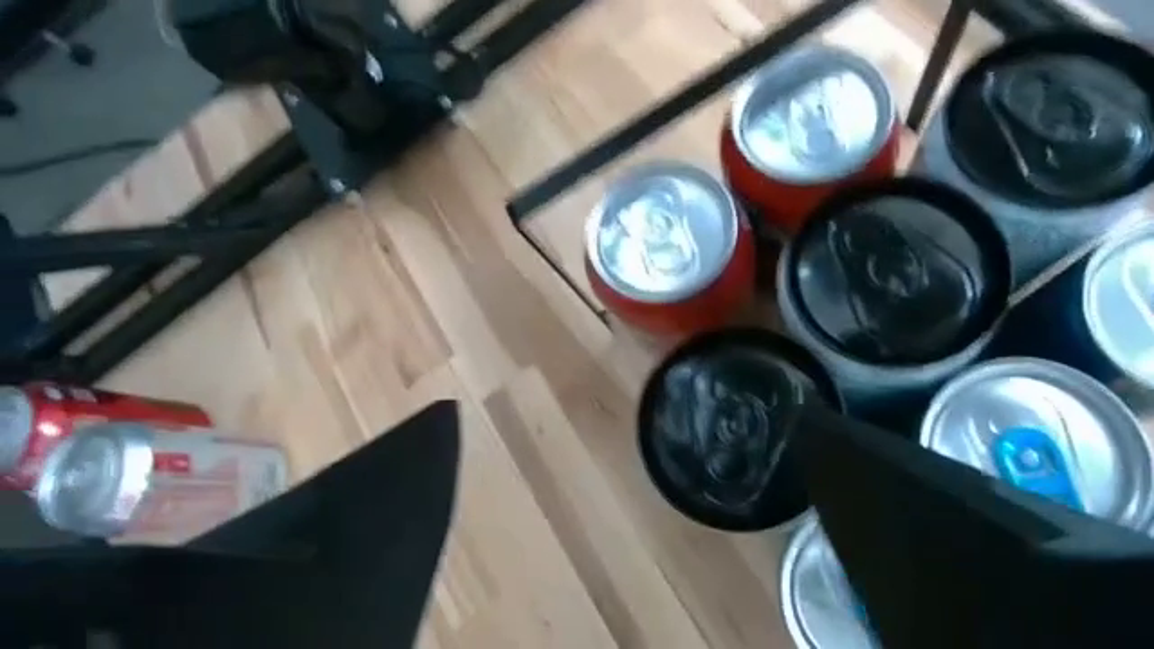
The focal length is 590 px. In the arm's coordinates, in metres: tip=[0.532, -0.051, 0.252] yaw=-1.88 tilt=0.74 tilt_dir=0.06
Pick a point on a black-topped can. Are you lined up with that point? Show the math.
Black-topped can: pixel (895, 260)
Where the gripper would land if lowered straight down: (690, 453)
Offset right in the picture ≈ 0.057 m
Offset up in the picture ≈ 0.048 m
Picture right, in the arm's axes = (cos(yaw), sin(yaw)) = (cos(-1.88), sin(-1.88)) = (-0.304, -0.953)
Picture up, in the arm's axes = (-sin(yaw), cos(yaw)) = (0.953, -0.304)
Move = offset right * picture right + offset up * picture up = 0.057 * (-0.304, -0.953) + 0.048 * (0.953, -0.304) = (0.028, -0.069) m
Target = tip + move = (0.532, -0.051) + (0.028, -0.069) = (0.560, -0.120) m
Distance to move = sqrt(0.028^2 + (-0.069)^2) = 0.074 m
Lined up (within 0.02 m)? 0.074 >= 0.02, so no
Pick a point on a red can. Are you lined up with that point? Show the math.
Red can: pixel (45, 408)
Where the gripper would land if lowered straight down: (690, 453)
Offset right in the picture ≈ -0.384 m
Offset up in the picture ≈ 0.042 m
Picture right, in the arm's axes = (cos(yaw), sin(yaw)) = (cos(-1.88), sin(-1.88)) = (-0.304, -0.953)
Picture up, in the arm's axes = (-sin(yaw), cos(yaw)) = (0.953, -0.304)
Move = offset right * picture right + offset up * picture up = -0.384 * (-0.304, -0.953) + 0.042 * (0.953, -0.304) = (0.157, 0.353) m
Target = tip + move = (0.532, -0.051) + (0.157, 0.353) = (0.689, 0.302) m
Distance to move = sqrt(0.157^2 + 0.353^2) = 0.386 m
Lined up (within 0.02 m)? 0.386 >= 0.02, so no
